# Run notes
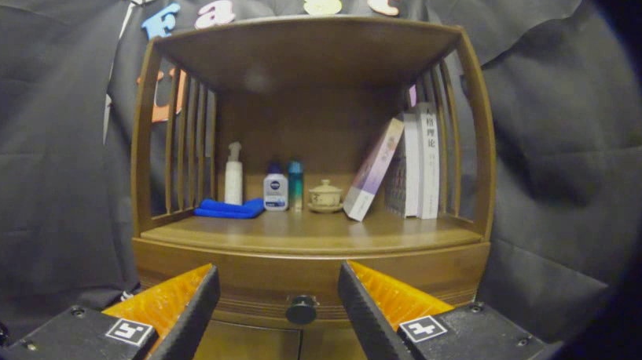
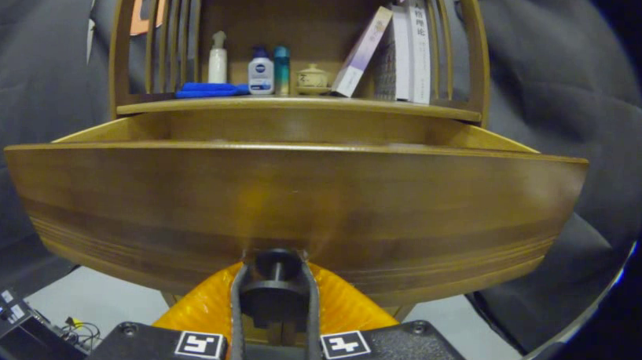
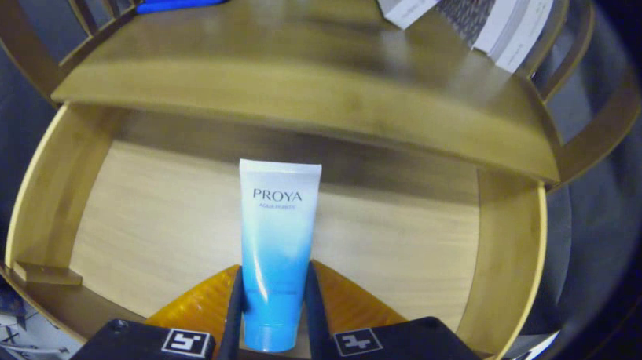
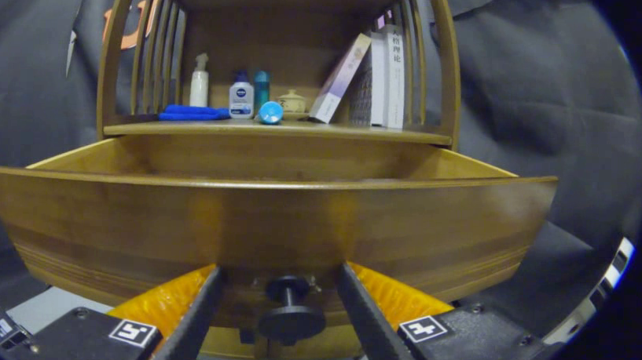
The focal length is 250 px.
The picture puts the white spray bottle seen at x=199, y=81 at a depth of 531 millimetres.
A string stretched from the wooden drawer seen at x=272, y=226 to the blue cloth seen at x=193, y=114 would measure 445 millimetres.
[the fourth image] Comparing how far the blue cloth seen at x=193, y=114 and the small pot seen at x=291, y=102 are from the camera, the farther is the small pot.
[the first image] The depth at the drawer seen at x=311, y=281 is 309 millimetres.
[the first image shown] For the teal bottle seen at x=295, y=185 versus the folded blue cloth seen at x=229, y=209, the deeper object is the teal bottle.
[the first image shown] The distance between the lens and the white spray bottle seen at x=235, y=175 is 618 millimetres.
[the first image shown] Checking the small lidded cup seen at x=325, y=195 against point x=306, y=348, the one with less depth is point x=306, y=348.
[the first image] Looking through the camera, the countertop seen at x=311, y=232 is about 412 millimetres away.
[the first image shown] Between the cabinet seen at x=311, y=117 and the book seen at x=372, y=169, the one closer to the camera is the book.
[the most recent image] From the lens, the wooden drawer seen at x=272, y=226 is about 131 millimetres away.
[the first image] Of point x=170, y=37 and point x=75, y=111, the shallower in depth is point x=170, y=37.
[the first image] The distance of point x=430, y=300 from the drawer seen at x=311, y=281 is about 239 millimetres.
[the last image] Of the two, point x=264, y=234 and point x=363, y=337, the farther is point x=264, y=234.
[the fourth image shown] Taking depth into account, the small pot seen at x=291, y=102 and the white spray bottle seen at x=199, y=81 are 242 millimetres apart.
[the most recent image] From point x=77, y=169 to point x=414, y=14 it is 666 millimetres.
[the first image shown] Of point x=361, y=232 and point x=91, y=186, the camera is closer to point x=361, y=232.
